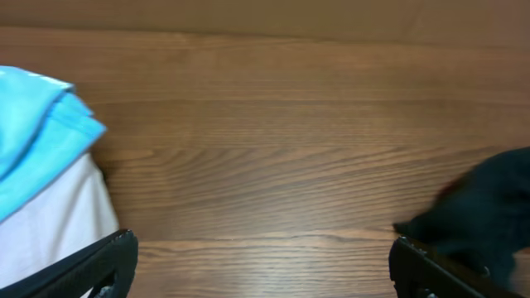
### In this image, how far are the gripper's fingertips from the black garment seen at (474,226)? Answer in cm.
approx. 36.2 cm

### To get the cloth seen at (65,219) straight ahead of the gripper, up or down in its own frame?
down

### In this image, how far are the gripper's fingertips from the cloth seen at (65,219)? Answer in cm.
approx. 22.0 cm

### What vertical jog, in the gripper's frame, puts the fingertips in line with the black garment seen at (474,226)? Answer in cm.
down: 16.3 cm

